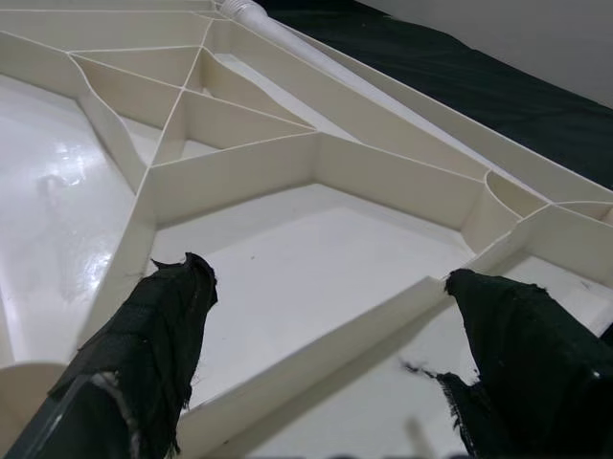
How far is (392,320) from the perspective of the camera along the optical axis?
0.163 meters

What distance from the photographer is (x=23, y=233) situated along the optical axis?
17.7cm

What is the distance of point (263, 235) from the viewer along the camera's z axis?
0.677 feet

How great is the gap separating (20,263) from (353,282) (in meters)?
0.145

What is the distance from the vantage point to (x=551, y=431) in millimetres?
67

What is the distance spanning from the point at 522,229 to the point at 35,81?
1.126ft

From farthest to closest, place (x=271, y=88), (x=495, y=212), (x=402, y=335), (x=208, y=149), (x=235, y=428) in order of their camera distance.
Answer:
(x=271, y=88) → (x=208, y=149) → (x=495, y=212) → (x=402, y=335) → (x=235, y=428)

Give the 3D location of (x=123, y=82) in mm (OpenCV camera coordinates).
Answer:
(-131, -105, 274)

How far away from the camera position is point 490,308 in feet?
0.278

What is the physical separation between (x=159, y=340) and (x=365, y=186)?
18.9cm

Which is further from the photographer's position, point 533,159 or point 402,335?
point 533,159

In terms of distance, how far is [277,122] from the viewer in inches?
9.83

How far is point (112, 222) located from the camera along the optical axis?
19.3 cm

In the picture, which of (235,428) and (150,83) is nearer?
(235,428)

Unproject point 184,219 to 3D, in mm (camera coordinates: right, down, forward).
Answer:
(-65, -6, 205)

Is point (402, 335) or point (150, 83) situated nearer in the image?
point (402, 335)

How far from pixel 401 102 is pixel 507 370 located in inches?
9.78

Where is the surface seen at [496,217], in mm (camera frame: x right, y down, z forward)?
(101, -8, 211)

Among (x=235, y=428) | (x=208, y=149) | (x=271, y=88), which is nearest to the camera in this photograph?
(x=235, y=428)

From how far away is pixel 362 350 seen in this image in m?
0.157

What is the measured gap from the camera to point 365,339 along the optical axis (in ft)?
0.512

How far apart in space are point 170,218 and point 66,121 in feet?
0.409
